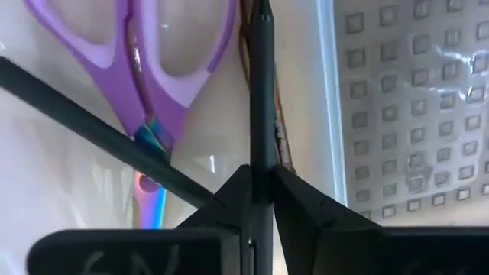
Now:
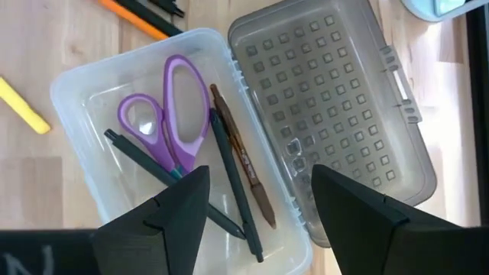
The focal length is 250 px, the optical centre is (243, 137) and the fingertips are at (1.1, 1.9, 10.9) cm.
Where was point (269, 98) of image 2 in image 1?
[349, 20]
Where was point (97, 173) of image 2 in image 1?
out of view
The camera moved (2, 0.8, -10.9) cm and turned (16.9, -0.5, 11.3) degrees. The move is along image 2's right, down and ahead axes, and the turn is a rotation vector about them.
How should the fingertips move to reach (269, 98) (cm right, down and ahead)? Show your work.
Match in image 1: (349, 20)
Lens distortion: small
Without the rotation = (349, 20) rotated by (-16.9, 0.5, -11.3) degrees = (326, 84)
Shift in x = 326 − 269 = 57 px
Pixels from centre = 326 − 243 = 83 px
Depth = (focal length × move right − pixels from centre × move ahead) ÷ shift = (250 × 2 − 83 × (-10.9)) ÷ 57 = (500 − (-904.7)) ÷ 57 = 1404.7 ÷ 57 = 24.6 cm
Right of the camera = (x − centre x) × depth ÷ focal length = (269 − 243) × 24.6 ÷ 250 = 2.6 cm
Down from the camera = (y − centre y) × depth ÷ focal length = (98 − 137) × 24.6 ÷ 250 = -3.8 cm
Offset = (right, down, depth) − fingertips = (2.6, -3.8, 24.6) − (1.1, 1.9, 10.9) = (1.5, -5.7, 13.7) cm
If I closed now, would that point be between the fingertips? no
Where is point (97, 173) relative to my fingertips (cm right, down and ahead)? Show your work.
Match in image 1: out of view, so can't triangulate
Estimated depth ≈ 19.1 cm
Right of the camera ≈ -11.3 cm
Down from the camera ≈ 2.8 cm
Offset = (right, down, depth) − fingertips = (-11.3, 2.8, 19.1) − (1.1, 1.9, 10.9) = (-12.4, 0.9, 8.2) cm
If I closed now, would that point be between the fingertips? no
